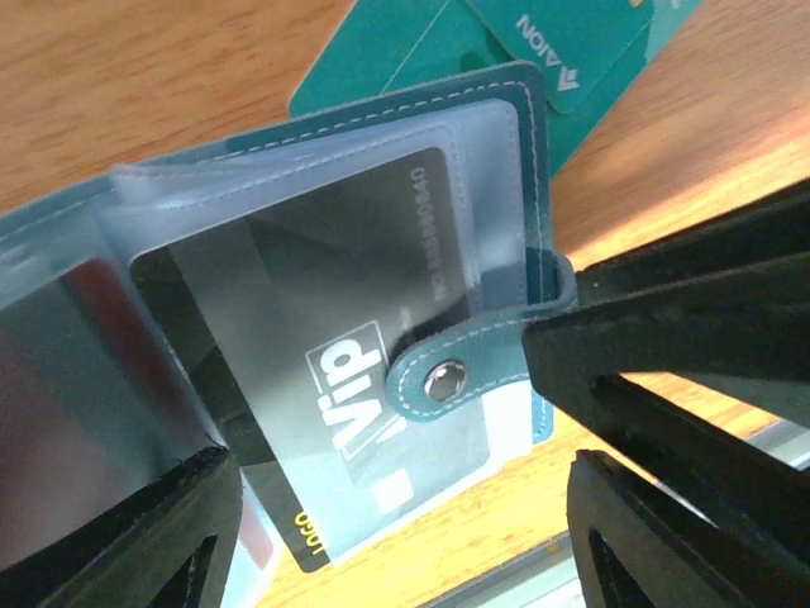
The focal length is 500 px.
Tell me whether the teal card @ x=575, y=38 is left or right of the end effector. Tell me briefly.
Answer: The teal card @ x=575, y=38 is positioned to the gripper's right.
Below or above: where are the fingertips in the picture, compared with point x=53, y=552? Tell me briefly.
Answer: In the picture, the fingertips are above point x=53, y=552.
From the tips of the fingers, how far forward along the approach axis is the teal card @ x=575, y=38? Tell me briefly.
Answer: Looking down the gripper's axis, the fingertips are behind the teal card @ x=575, y=38 by 0.035 m.
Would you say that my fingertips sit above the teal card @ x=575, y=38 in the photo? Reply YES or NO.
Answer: NO.
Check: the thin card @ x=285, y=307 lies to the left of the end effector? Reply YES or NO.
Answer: YES.
